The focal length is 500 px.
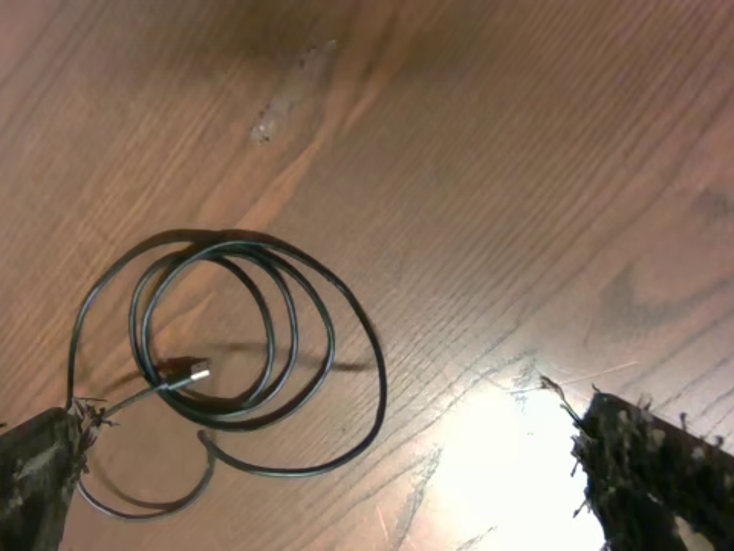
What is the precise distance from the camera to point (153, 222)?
13.36 inches

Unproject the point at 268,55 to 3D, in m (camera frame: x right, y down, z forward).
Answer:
(-0.064, -0.143, 0.318)

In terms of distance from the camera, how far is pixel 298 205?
32.5 centimetres

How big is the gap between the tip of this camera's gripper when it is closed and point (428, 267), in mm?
232

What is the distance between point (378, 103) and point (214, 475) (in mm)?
283

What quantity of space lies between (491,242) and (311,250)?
0.11 metres

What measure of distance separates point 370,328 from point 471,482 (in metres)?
0.12

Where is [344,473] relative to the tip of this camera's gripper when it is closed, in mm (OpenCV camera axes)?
(-6, 101, 245)

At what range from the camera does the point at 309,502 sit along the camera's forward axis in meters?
0.34

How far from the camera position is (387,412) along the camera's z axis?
33.1 cm

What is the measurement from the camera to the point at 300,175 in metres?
0.32

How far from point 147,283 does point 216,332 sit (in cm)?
6.3

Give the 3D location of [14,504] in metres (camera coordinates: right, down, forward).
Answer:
(-0.052, 0.034, 0.068)

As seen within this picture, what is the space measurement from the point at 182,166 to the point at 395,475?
0.26 m

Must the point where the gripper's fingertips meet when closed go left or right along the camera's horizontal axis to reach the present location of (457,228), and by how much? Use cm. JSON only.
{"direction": "right", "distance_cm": 6.5}

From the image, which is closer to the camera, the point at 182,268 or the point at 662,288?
the point at 662,288

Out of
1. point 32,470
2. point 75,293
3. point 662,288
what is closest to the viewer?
point 32,470

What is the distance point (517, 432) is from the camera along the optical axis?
1.055ft

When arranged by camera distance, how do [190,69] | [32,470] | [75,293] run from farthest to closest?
[75,293] > [190,69] > [32,470]

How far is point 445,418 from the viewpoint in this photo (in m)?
0.33

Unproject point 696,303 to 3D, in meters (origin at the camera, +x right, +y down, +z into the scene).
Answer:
(0.187, 0.016, 0.300)

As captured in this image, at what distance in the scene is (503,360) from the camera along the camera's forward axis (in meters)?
0.32

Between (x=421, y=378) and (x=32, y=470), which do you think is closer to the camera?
(x=32, y=470)

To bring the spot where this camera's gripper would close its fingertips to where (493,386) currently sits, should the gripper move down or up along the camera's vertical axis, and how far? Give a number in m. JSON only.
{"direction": "down", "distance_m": 0.035}

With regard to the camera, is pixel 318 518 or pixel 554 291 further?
pixel 318 518

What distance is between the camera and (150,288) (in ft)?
1.13

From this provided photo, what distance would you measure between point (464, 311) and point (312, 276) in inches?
3.91
